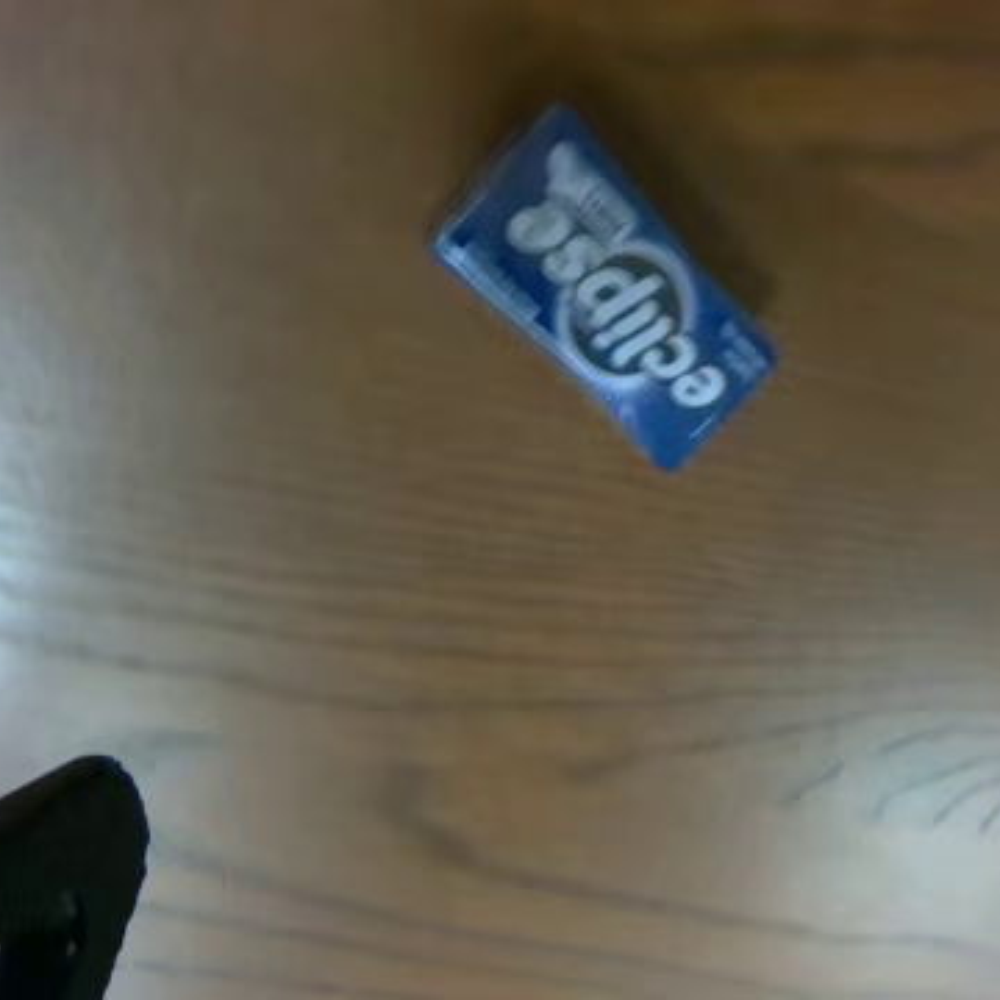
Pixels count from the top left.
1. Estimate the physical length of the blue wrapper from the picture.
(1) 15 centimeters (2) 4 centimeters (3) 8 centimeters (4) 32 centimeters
3
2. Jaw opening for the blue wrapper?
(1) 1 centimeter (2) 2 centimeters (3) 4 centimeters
3
